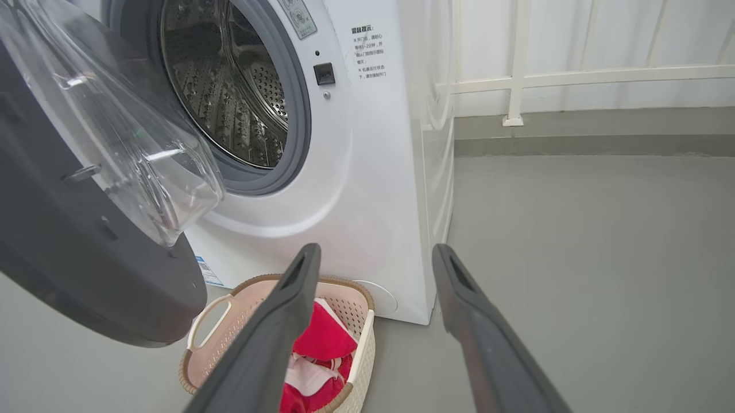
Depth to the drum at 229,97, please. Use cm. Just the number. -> 56.1
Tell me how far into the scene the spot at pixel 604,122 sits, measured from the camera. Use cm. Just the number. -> 92.7
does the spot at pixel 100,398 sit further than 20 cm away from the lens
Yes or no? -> yes
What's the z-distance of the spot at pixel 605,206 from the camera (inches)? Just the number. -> 27.1
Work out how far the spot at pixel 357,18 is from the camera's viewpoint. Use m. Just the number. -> 0.248
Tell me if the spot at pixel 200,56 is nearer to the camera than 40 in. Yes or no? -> yes
